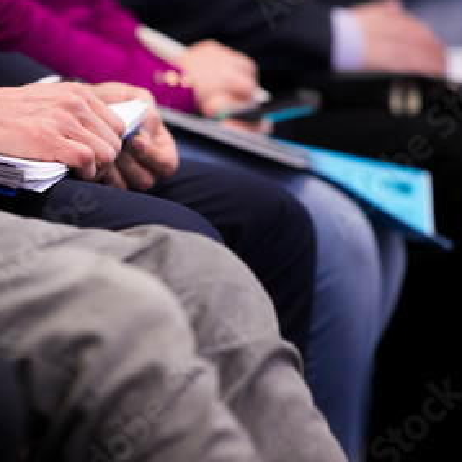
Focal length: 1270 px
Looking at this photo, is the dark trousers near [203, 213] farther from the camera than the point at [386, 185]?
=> no
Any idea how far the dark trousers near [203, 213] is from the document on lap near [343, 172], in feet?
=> 0.9
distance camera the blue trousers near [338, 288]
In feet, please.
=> 4.5
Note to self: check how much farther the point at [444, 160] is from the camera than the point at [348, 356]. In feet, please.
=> 0.9
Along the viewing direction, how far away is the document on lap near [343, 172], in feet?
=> 4.7
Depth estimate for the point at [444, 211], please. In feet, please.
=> 5.3
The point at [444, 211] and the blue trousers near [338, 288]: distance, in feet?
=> 1.1
